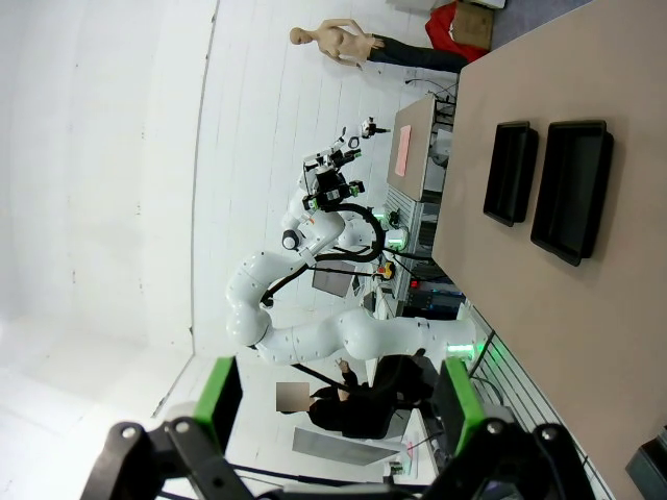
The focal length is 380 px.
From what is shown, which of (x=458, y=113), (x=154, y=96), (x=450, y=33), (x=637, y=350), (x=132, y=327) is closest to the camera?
(x=637, y=350)

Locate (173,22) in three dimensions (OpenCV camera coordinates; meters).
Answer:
(-1.589, -2.357, 2.912)

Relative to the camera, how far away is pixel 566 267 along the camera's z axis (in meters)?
0.466

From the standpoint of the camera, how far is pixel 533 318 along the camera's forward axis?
53.9 cm

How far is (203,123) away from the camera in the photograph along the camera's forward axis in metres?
3.265

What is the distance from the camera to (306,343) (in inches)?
40.34

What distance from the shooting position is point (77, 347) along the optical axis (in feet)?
10.880

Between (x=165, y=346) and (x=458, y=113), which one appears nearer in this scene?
(x=458, y=113)

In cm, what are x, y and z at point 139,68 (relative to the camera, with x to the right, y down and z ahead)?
(-194.3, -191.5, 300.9)

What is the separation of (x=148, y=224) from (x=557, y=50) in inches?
147.85

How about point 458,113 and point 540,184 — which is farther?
point 458,113

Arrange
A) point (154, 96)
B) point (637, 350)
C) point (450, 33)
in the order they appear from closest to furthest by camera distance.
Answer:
point (637, 350)
point (450, 33)
point (154, 96)

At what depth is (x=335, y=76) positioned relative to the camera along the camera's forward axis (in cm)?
325.7

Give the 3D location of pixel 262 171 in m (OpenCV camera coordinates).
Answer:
(-0.687, -0.850, 3.453)

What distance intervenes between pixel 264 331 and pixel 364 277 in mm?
2065

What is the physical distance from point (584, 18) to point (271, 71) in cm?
328.6

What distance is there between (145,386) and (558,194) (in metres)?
3.674

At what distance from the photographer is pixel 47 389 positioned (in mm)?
2588

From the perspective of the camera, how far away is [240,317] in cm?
101.0

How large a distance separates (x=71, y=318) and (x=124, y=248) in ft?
4.184

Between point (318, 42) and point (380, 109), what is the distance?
894 mm

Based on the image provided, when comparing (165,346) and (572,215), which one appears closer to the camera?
(572,215)

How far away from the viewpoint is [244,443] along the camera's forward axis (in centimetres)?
266.7
